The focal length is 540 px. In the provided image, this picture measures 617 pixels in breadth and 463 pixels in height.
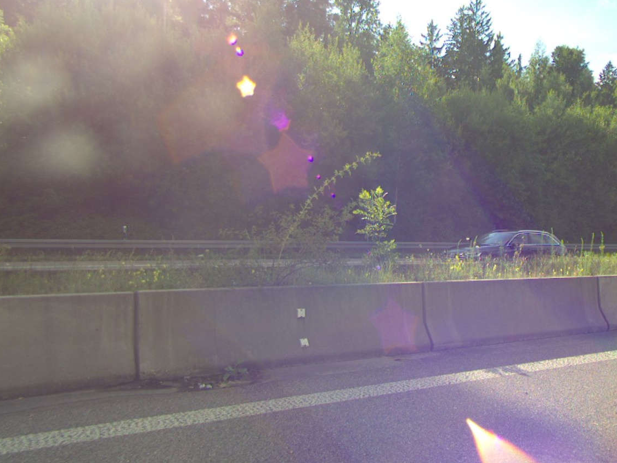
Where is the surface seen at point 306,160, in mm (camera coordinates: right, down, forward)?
(-23, -3706, 29363)

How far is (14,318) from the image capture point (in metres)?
5.12

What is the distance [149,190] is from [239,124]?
18.9 ft

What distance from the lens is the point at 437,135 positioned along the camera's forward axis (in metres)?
31.6

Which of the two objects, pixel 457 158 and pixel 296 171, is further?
pixel 457 158

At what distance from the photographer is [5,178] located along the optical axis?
25744 millimetres

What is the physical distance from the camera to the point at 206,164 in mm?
26498

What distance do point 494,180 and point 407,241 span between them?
390 inches

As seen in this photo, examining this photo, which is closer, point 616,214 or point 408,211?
point 408,211

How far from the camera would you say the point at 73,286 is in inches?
224

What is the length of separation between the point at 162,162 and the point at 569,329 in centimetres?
2366

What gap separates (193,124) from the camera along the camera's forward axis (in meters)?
25.7

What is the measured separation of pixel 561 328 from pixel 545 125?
35262 millimetres

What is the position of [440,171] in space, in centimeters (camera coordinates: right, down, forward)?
(794, -342, 3182)

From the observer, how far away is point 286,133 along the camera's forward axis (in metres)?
32.7

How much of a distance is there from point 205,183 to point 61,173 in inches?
327

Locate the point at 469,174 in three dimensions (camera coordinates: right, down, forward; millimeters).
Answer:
(10390, -3494, 33874)

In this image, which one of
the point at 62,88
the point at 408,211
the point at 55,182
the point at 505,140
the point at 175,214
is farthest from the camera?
the point at 505,140

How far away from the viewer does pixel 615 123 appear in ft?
129

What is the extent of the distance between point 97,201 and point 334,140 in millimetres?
12051

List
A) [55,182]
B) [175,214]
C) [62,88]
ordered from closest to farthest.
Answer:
[62,88], [55,182], [175,214]

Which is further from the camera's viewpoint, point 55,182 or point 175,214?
point 175,214

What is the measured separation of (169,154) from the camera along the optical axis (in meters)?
26.6
